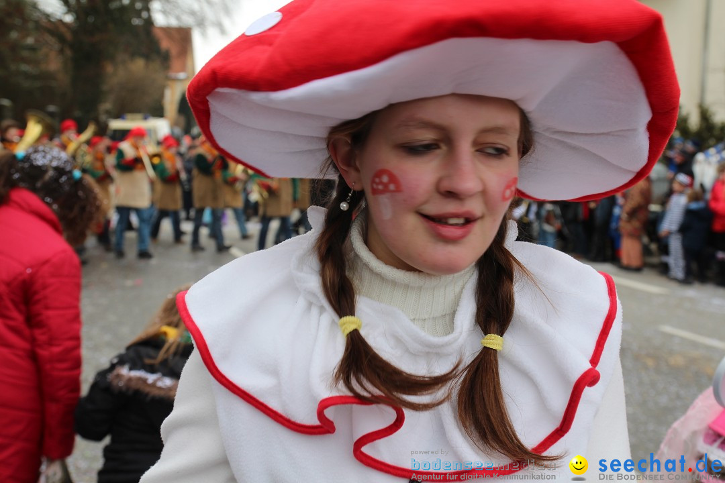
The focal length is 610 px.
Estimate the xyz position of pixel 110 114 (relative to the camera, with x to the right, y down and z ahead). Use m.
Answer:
(-8.88, -4.48, 21.36)

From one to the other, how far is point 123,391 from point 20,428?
409 millimetres

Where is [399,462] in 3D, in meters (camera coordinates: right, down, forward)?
(0.07, 0.44, 1.20)

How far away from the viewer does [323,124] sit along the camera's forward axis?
1.26 meters

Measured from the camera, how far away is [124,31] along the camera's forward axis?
60.3 ft

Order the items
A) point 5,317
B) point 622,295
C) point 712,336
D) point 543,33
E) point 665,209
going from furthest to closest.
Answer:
point 665,209
point 622,295
point 712,336
point 5,317
point 543,33

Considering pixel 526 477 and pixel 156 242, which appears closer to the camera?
pixel 526 477

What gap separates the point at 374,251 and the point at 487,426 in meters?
0.45

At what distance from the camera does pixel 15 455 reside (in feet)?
7.30

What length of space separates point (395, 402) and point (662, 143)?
0.75 metres

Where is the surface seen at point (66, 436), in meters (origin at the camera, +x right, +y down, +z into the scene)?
(-1.15, 0.76, 2.36)

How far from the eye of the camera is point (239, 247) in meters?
9.95

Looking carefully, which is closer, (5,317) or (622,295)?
(5,317)

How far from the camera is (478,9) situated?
0.86 metres

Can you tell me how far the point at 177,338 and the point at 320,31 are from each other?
1653 millimetres

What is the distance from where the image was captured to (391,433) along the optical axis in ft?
3.85

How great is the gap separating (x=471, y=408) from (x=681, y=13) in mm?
21826

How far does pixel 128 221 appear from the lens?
31.1ft

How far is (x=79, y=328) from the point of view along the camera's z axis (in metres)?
2.41

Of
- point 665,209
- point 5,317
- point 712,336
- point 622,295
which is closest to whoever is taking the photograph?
point 5,317

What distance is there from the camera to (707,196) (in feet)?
30.5

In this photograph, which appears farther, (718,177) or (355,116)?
(718,177)

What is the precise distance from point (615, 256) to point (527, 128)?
9107 mm
